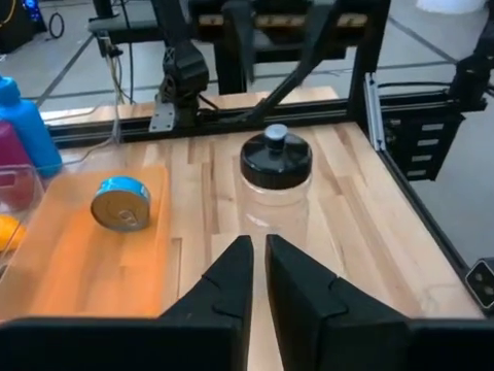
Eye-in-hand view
> If the small can seen at (x=121, y=199) had to go to where the orange tray seen at (x=85, y=271) is, what would the move be in the camera's left/right, up/down and forward/back directions? [m] Count right and down and forward as positive. Answer in JSON.
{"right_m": -0.048, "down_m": 0.102, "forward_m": -0.012}
> is a 0.1 m opening between the fingers too small for the small can seen at (x=121, y=199)? Answer in JSON.
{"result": false}
